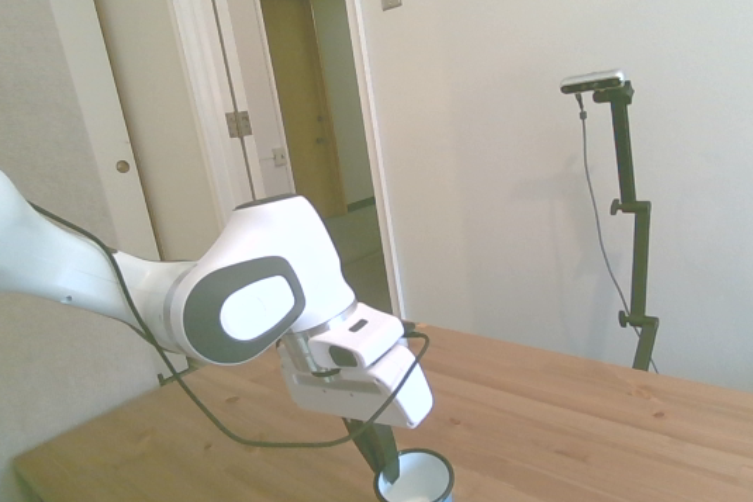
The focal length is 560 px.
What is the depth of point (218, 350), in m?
0.473
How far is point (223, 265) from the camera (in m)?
0.488
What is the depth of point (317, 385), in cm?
62.2
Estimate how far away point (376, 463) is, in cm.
63.2
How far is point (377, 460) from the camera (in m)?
0.627
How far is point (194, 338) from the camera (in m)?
0.467
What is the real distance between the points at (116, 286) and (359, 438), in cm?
30.1
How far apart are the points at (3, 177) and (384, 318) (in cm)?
33.3
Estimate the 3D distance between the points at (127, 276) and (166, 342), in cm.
7.4
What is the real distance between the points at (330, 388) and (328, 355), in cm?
7.9
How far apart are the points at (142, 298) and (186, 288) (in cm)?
9.0
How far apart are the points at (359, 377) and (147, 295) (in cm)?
22.1
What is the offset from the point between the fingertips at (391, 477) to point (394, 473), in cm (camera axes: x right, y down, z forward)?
0.4, -0.9, -1.1
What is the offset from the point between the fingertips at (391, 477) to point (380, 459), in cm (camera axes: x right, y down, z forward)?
-1.2, -3.0, -2.4
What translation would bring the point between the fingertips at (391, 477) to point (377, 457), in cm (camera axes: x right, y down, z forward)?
-1.5, -3.1, -2.1
